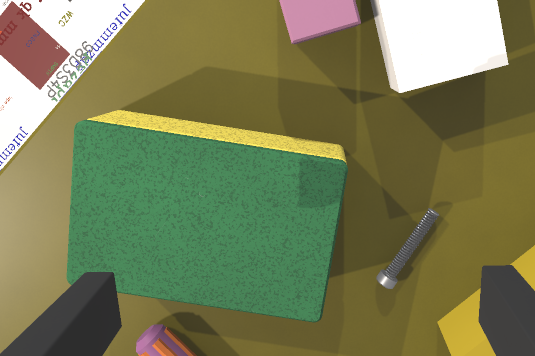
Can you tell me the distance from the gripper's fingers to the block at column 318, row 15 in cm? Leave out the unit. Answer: 10.7
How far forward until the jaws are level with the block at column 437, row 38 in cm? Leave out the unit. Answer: 6.9
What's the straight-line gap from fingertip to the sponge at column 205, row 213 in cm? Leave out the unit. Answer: 6.7
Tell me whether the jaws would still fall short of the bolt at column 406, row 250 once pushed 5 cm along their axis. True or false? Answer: true
